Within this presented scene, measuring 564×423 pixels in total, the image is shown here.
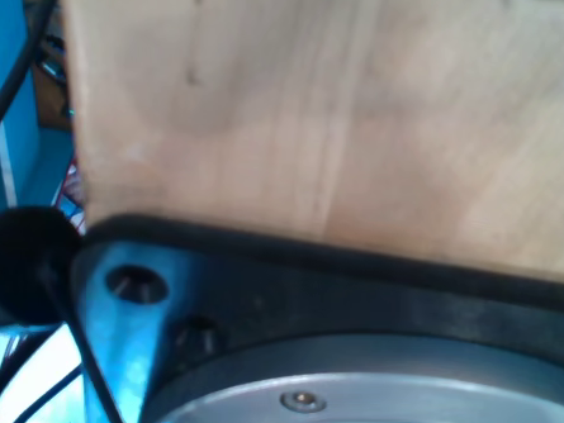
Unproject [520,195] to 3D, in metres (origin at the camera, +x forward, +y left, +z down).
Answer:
(0.125, -0.038, -0.003)

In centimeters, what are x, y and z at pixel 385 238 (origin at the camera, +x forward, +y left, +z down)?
(13.5, -1.8, 0.5)

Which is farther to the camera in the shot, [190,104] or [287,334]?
[287,334]

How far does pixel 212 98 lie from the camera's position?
11.6cm

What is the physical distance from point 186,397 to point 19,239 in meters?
0.046

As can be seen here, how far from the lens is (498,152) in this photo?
0.389 feet

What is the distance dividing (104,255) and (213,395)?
3.7cm

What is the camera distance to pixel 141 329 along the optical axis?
0.156 meters

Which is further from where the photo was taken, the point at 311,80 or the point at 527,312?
the point at 527,312

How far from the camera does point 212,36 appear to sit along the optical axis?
10.8 cm

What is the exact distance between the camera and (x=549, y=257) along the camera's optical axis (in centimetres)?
13.4

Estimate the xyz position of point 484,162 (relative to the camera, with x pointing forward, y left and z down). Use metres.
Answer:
(0.120, -0.031, -0.007)

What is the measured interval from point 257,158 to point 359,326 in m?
0.041

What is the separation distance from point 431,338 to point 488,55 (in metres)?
0.058

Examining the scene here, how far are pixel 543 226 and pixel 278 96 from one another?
0.162 feet

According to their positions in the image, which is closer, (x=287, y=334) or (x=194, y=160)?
(x=194, y=160)

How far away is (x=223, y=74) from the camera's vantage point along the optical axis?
11.3cm

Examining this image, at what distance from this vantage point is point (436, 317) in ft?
0.462

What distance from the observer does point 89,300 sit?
151mm

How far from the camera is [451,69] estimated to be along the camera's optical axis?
0.356 feet
